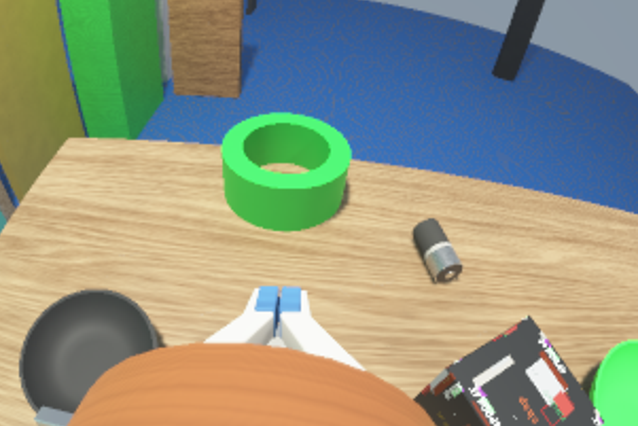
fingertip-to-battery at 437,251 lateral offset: Right 0.11 metres
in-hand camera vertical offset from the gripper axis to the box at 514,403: Down 0.06 metres
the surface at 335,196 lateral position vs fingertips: Right 0.03 metres
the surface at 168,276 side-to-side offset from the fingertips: Left 0.10 metres
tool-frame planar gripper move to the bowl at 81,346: Left 0.15 metres, then down 0.07 metres
